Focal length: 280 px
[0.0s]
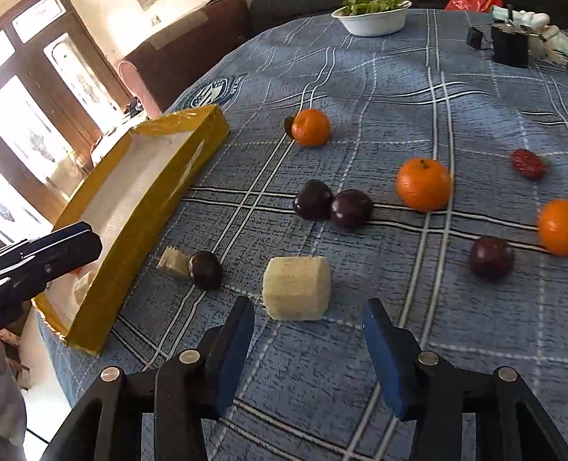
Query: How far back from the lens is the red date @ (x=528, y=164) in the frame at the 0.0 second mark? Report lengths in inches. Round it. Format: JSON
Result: {"value_in": 6}
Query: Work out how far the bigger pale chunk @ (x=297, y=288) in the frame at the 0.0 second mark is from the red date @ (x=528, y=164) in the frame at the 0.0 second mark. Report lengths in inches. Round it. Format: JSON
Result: {"value_in": 7}
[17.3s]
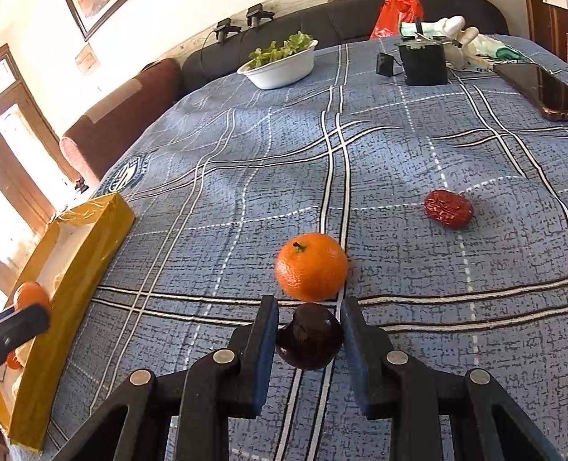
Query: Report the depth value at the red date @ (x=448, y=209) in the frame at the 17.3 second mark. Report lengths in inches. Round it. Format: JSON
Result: {"value_in": 5}
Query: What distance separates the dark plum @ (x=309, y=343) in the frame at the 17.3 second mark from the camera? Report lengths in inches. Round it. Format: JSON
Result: {"value_in": 4}
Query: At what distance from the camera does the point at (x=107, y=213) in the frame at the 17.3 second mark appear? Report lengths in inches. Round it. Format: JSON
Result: {"value_in": 11}
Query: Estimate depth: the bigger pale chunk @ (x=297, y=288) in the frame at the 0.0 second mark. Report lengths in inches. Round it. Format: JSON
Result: {"value_in": 6}
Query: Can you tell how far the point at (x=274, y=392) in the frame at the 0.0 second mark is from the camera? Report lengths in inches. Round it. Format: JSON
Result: {"value_in": 5}
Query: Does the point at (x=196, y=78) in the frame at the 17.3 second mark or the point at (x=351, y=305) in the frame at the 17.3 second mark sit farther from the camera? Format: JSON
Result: {"value": "point at (x=196, y=78) in the frame at the 17.3 second mark"}
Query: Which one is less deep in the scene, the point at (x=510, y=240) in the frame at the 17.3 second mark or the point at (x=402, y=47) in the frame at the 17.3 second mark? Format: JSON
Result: {"value": "point at (x=510, y=240) in the frame at the 17.3 second mark"}
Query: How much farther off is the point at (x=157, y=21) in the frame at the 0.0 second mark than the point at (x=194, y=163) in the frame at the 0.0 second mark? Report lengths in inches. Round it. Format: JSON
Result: {"value_in": 61}
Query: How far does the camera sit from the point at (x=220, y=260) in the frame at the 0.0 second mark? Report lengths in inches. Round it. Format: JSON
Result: {"value_in": 8}
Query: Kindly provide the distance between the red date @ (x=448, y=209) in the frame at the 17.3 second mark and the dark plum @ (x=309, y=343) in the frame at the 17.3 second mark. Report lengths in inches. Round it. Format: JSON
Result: {"value_in": 4}
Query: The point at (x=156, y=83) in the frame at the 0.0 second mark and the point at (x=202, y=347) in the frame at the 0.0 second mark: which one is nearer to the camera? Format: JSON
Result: {"value": "point at (x=202, y=347) in the frame at the 0.0 second mark"}
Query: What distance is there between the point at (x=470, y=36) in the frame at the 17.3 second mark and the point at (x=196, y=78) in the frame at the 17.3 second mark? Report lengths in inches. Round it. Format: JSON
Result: {"value_in": 63}
